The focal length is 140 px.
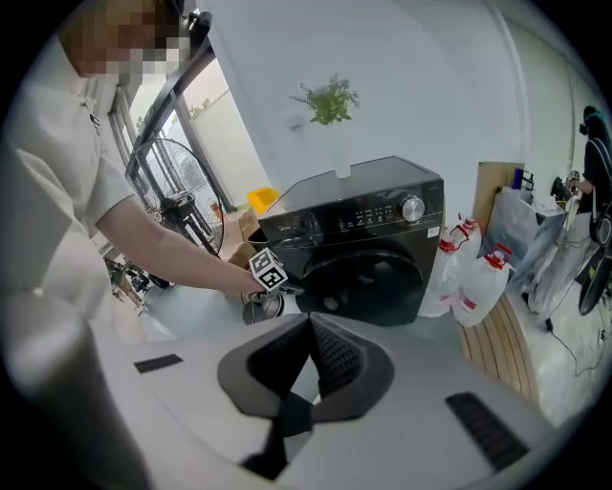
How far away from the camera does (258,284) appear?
361 mm

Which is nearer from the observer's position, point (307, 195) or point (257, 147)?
point (307, 195)

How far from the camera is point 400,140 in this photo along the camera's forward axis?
2.388 feet

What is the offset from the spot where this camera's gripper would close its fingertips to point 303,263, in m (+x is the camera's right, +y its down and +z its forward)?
(-0.014, 0.018, 0.449)

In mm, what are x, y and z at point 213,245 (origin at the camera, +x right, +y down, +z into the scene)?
(-1147, 2, 1559)

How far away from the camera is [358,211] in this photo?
365mm

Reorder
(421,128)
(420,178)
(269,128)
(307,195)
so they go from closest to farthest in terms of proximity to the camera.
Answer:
1. (420,178)
2. (307,195)
3. (421,128)
4. (269,128)

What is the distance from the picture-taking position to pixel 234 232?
4.584 ft

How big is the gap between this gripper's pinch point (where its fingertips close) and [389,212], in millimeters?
352

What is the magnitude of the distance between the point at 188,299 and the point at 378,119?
295.6cm

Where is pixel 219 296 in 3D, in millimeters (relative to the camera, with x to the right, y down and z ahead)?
(-1102, 626, 1563)

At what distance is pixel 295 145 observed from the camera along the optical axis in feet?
3.019

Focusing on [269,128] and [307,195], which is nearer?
[307,195]

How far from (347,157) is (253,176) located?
4.236 feet

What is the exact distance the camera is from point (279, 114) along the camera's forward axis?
0.798m

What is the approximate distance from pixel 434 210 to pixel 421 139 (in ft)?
2.662

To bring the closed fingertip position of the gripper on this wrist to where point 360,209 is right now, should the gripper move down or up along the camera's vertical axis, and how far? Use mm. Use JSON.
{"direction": "up", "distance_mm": 148}

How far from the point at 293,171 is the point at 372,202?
88.5cm

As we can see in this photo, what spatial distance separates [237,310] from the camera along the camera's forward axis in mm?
1303

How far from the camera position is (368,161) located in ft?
2.193

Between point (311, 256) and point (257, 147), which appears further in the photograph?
point (257, 147)

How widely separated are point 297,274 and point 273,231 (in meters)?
0.220

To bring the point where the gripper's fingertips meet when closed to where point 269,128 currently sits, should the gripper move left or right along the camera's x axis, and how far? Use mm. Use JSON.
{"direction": "left", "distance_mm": 285}

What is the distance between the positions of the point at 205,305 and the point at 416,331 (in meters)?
2.135

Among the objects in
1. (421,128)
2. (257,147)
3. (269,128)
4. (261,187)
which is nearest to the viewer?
(421,128)

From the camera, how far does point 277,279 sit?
0.367 metres

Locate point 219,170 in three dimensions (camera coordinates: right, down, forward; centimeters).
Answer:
(-110.7, -92.1, 150.7)
